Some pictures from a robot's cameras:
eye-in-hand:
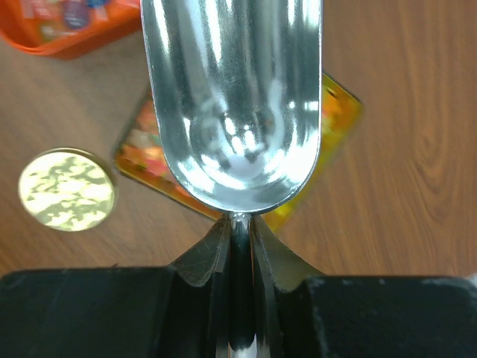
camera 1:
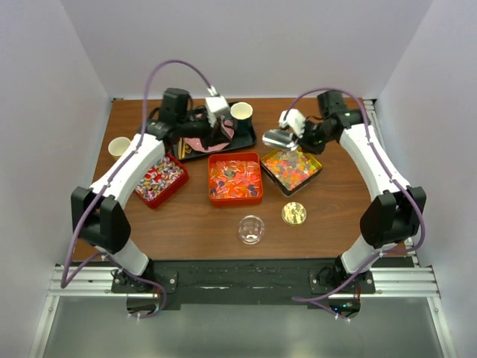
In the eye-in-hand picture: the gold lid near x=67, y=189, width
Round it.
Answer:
roughly 8 centimeters
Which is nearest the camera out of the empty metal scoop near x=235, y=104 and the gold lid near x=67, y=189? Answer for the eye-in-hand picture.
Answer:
the empty metal scoop
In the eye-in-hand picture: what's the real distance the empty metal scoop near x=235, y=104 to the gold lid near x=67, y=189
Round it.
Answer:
roughly 24 centimeters
